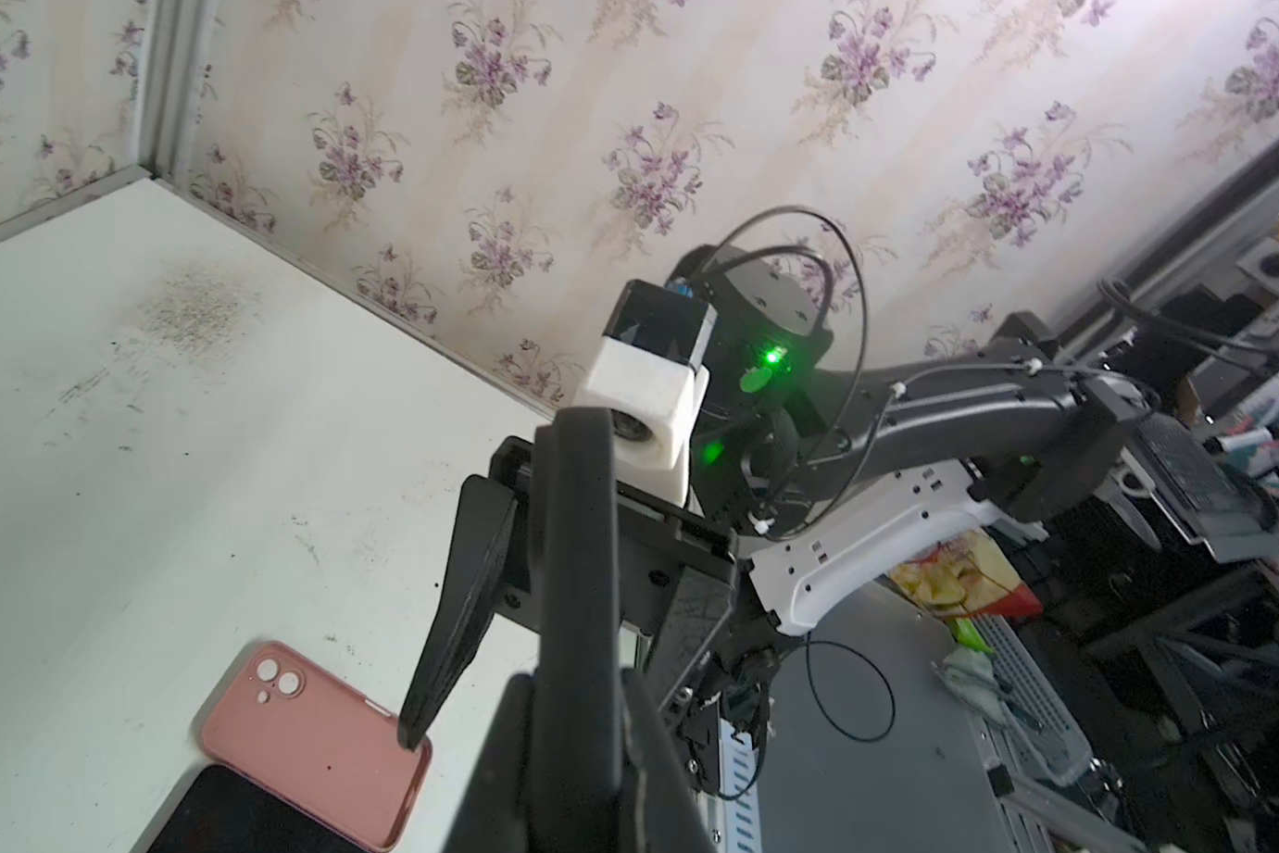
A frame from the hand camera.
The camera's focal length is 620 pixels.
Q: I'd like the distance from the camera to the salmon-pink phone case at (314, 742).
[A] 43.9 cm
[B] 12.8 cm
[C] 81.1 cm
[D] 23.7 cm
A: [A]
